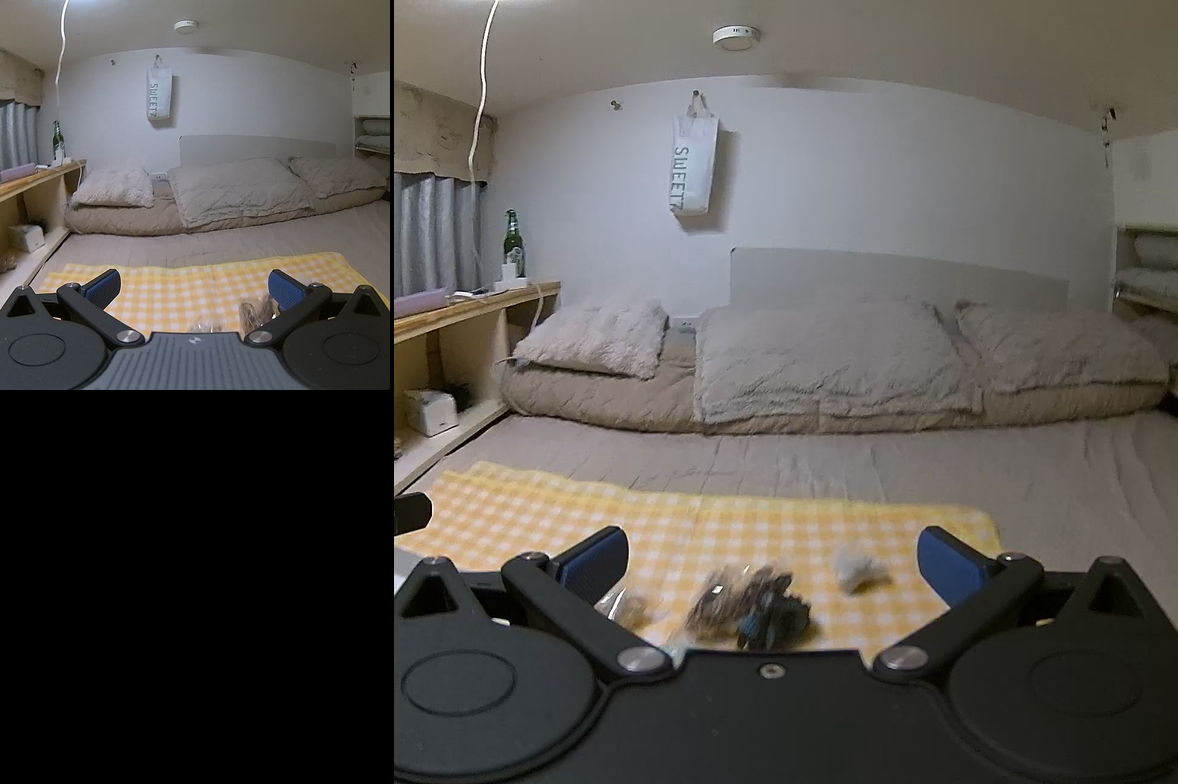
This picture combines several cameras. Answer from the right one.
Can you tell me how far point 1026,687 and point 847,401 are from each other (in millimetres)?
995

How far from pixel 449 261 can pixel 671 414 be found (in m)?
0.888

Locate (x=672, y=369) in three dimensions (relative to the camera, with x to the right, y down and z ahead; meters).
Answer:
(-0.282, -0.060, 1.099)

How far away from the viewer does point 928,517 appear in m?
0.683

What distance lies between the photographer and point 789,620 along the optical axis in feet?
1.406

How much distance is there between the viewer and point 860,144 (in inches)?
47.64

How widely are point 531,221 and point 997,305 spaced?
5.096ft

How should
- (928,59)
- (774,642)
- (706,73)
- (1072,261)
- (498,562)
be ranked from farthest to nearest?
(1072,261), (706,73), (928,59), (498,562), (774,642)

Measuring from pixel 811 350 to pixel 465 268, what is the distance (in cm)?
115.3

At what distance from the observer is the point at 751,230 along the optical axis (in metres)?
1.283

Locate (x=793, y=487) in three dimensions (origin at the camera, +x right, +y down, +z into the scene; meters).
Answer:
(0.014, 0.171, 0.791)

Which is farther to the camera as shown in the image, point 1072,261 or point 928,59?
point 1072,261

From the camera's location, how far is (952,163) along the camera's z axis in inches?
48.35

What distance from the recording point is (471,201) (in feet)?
3.681

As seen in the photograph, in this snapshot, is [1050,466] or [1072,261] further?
[1072,261]

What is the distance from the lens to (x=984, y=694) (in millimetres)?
44

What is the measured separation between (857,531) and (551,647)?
64.6 centimetres

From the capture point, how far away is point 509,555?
53.3 cm

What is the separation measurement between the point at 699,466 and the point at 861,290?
0.779 meters

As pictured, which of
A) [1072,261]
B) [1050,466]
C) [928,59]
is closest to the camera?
[1050,466]

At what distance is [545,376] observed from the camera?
1013mm

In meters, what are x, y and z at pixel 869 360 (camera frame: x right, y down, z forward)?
(0.204, -0.080, 1.086)

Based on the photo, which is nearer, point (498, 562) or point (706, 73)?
point (498, 562)
